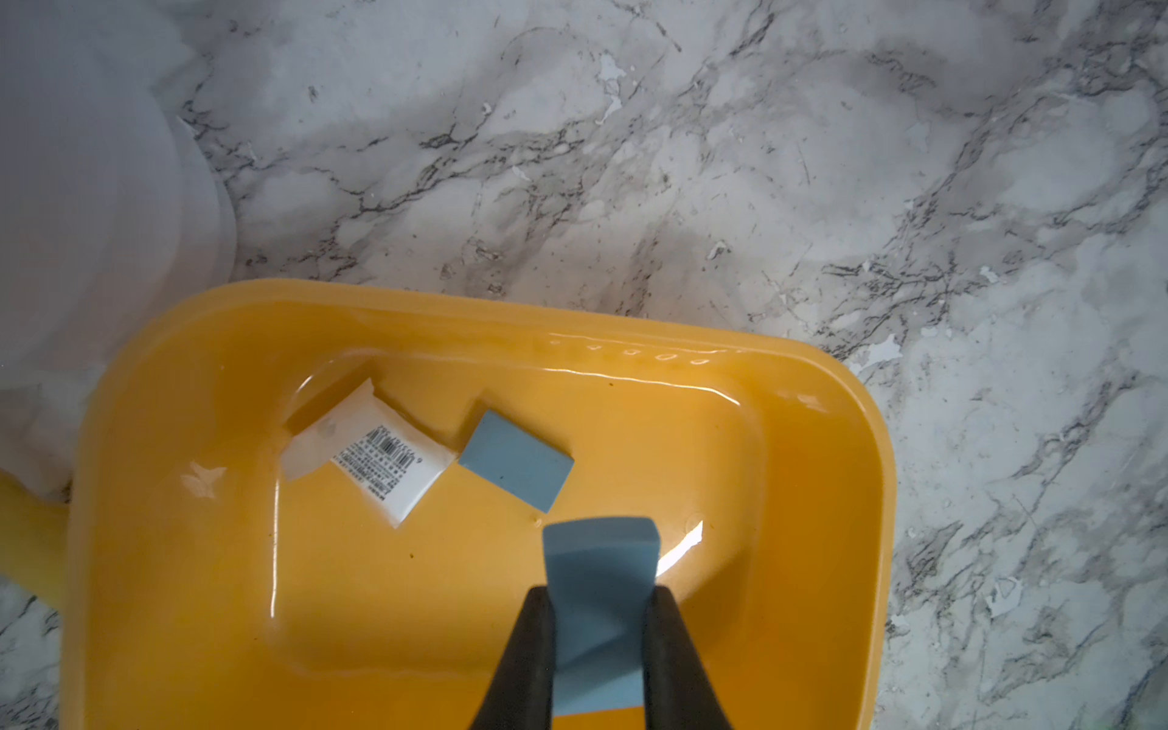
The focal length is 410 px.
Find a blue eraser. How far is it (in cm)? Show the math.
Location: (508, 457)
Endpoints: (472, 435), (562, 486)
Span in the image = √((562 - 472)² + (486 - 435)²) = 103 px
Real span ≈ 4.5 cm
Depth = focal length · real span / span in the image = 410 · 4.5 / 103 = 17.9 cm
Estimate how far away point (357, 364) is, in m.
0.18
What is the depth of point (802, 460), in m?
0.18
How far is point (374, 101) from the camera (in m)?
0.18
